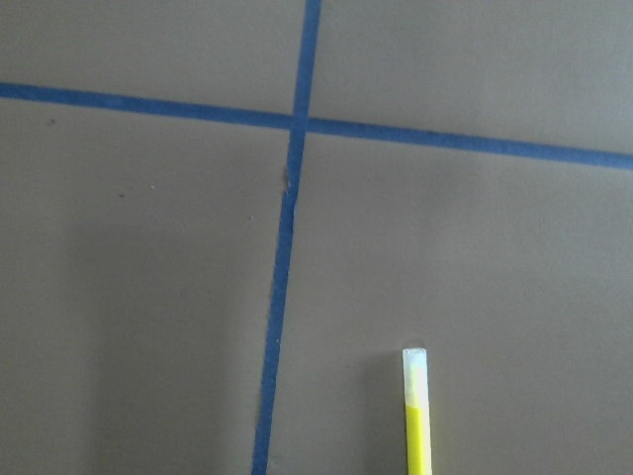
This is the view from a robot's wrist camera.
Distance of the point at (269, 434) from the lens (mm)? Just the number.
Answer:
309
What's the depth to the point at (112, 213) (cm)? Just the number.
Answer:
29.9
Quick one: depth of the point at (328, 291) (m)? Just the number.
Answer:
0.305
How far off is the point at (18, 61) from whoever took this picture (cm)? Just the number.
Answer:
29.4
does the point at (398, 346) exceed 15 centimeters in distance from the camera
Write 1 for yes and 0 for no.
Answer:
1
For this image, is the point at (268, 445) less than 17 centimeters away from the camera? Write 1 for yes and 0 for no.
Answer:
0
